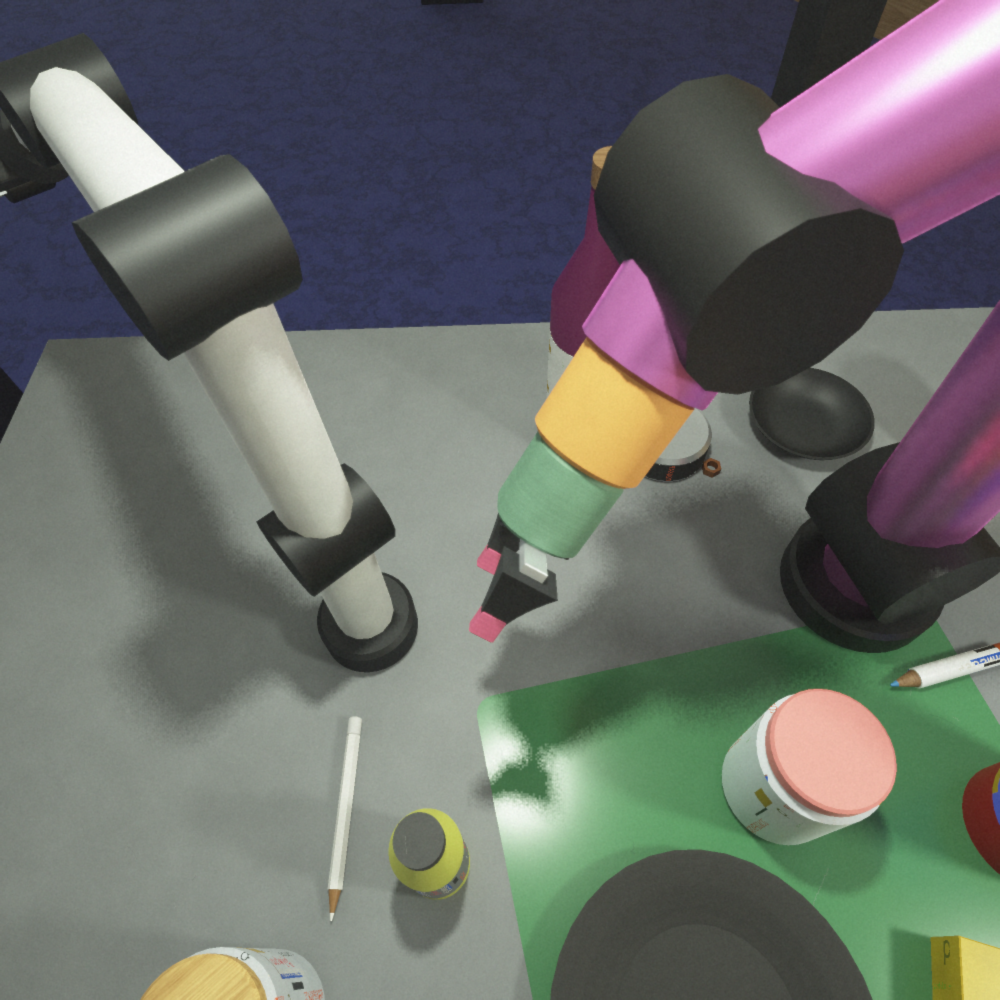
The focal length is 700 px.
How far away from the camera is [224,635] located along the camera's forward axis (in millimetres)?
608

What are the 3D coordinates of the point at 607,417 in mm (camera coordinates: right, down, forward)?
(51, -39, 329)

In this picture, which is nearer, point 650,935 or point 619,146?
point 619,146

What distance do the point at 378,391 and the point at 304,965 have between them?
51.9cm

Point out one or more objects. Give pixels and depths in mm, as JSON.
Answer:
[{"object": "bowl", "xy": [813, 415], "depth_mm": 722}, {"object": "jar", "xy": [809, 768], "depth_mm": 425}]

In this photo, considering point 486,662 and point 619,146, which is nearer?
point 619,146

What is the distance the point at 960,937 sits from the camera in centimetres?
44.4

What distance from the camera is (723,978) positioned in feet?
1.518

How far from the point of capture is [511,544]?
43.0cm

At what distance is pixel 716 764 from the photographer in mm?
540

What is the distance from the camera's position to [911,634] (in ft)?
1.836

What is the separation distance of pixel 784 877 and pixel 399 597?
35.4 centimetres

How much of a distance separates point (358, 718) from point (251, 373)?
0.327 m

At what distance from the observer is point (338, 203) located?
2.234m

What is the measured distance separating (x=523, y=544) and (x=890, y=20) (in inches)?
130.54

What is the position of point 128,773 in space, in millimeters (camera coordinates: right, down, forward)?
(-291, 214, 547)

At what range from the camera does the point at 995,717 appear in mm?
555

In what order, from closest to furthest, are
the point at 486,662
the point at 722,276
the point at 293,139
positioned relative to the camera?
the point at 722,276, the point at 486,662, the point at 293,139
